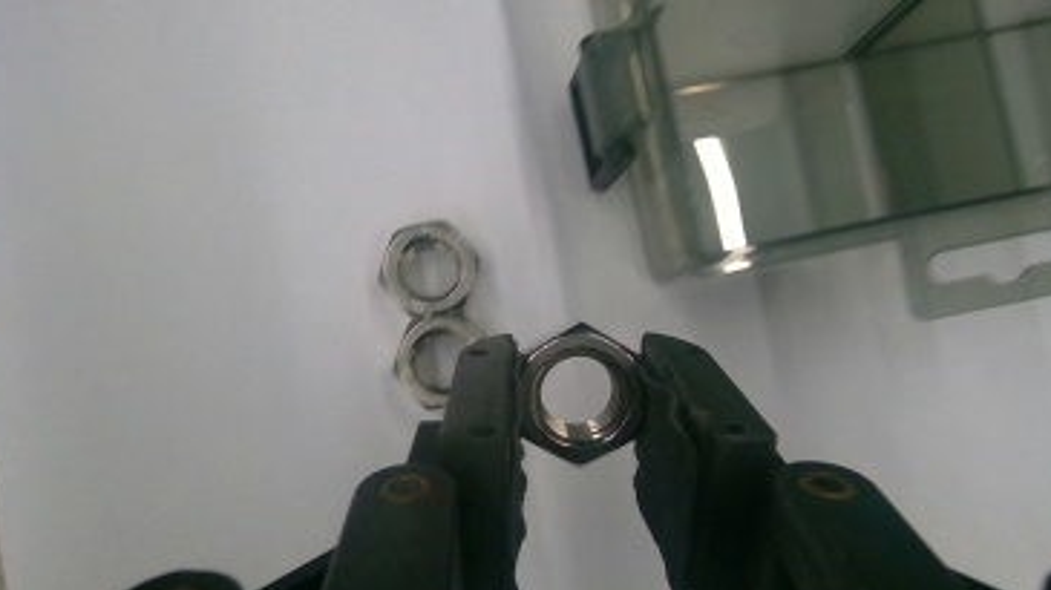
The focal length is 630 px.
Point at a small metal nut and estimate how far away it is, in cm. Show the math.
Pixel: (433, 234)
Opposite edges: (381, 269), (476, 269)
Size in pixels = 476 - 381 = 95 px
Physical size ≈ 2.2 cm
Depth = focal length * physical size / size in pixels = 630 * 2.2 / 95 = 14.6 cm
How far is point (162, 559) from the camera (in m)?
0.149
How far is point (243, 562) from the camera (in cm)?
14.9
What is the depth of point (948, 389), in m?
0.159
